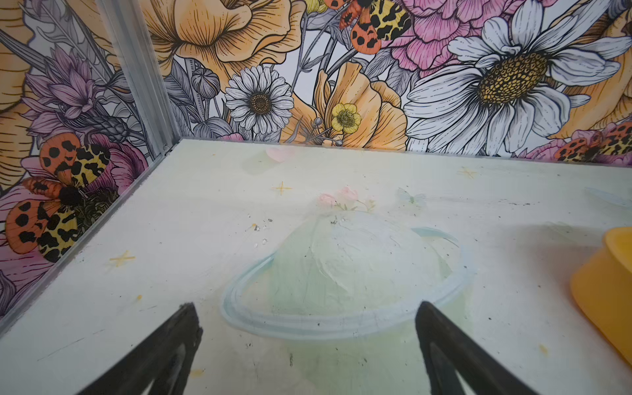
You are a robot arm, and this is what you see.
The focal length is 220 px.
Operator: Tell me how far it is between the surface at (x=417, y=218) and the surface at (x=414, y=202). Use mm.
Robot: 30
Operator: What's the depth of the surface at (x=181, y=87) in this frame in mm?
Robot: 409
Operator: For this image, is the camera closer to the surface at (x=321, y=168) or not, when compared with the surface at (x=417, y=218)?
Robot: No.
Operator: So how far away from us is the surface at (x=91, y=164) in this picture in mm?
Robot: 309
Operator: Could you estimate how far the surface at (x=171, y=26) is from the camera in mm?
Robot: 356
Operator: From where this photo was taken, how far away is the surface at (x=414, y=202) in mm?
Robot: 324
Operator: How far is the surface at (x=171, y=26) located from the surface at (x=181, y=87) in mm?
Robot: 87
